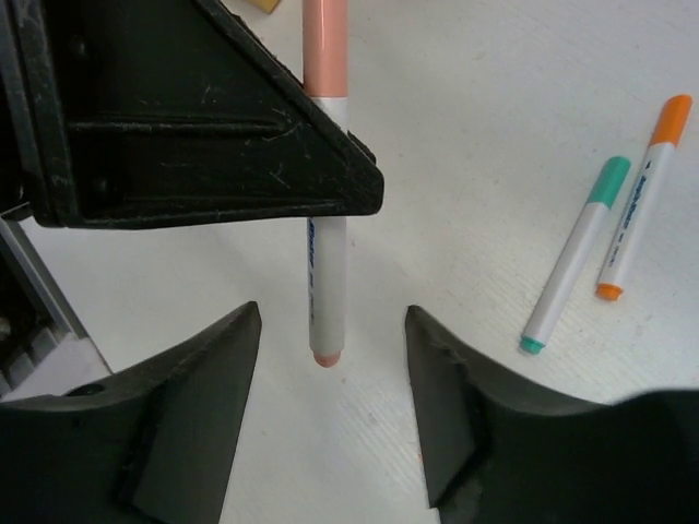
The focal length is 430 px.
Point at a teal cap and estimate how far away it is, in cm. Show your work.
Position in the image: (613, 175)
Endpoints: (600, 201), (621, 157)
Size in the image = sqrt((621 - 600)^2 + (201 - 157)^2) = 49 px
True size ≈ 2.8 cm
Distance from the camera = focal length * true size / size in the image = 430 * 2.8 / 49 = 24.6 cm
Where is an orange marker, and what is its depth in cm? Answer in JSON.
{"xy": [653, 171], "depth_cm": 23.6}
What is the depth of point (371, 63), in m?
0.307
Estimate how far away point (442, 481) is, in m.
0.094
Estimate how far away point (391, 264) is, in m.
0.279
